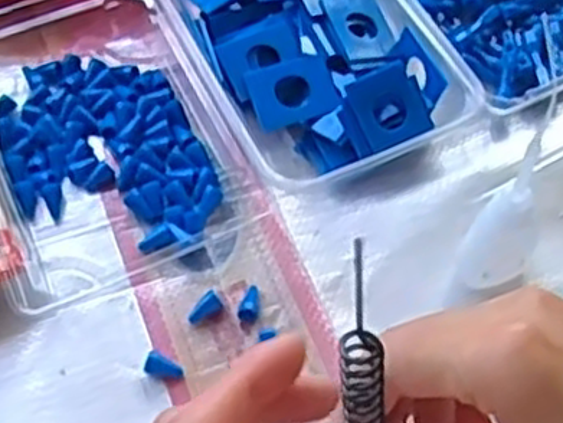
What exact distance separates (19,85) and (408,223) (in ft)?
0.700

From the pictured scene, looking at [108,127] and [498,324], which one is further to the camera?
[108,127]

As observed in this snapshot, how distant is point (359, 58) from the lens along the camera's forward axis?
0.472 m

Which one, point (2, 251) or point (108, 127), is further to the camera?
point (108, 127)

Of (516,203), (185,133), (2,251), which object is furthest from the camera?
(185,133)

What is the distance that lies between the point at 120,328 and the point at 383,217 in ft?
0.431

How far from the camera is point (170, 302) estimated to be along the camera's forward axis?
1.407ft

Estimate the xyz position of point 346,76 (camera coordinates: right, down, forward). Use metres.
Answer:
(0.032, -0.067, 0.470)

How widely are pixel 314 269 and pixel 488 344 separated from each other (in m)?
0.169

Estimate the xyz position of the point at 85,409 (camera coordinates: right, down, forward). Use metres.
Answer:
(-0.081, 0.081, 0.405)

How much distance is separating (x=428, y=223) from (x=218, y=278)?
0.329ft

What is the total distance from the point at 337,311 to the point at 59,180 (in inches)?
5.88

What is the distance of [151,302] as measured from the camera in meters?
0.429

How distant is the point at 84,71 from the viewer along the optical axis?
0.492m

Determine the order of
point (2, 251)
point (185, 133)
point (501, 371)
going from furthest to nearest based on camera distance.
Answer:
point (185, 133) → point (2, 251) → point (501, 371)

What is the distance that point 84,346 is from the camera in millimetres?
420

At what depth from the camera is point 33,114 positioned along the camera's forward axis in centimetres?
47.8

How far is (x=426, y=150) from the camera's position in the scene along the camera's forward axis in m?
0.469

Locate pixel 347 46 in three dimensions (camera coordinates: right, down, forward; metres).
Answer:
(0.033, -0.083, 0.471)

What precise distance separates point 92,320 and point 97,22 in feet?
0.583

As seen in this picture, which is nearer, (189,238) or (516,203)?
(516,203)

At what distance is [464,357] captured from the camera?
10.77 inches

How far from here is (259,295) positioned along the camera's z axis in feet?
1.408
